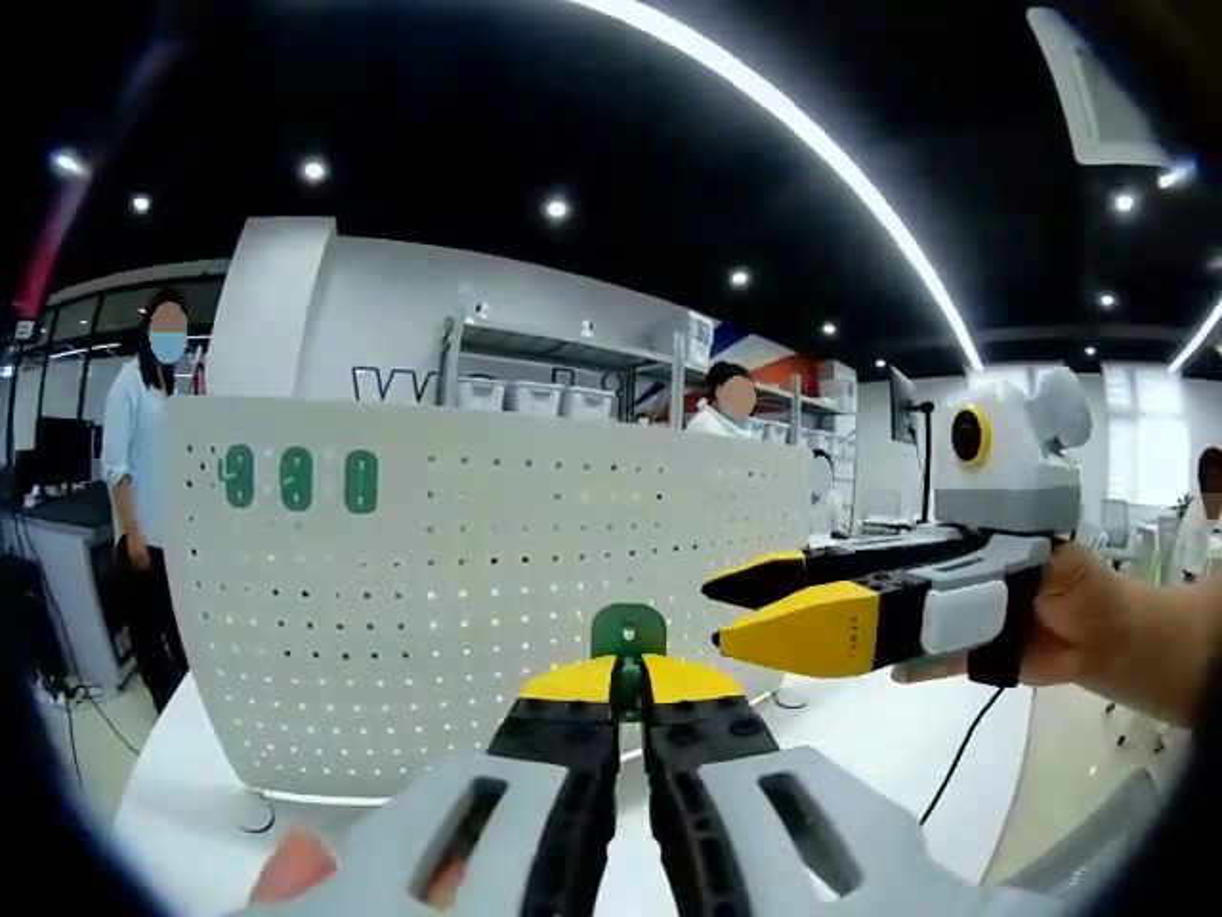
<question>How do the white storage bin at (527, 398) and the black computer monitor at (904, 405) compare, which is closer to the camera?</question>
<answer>The black computer monitor.</answer>
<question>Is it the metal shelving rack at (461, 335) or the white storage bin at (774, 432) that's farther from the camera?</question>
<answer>The white storage bin.</answer>
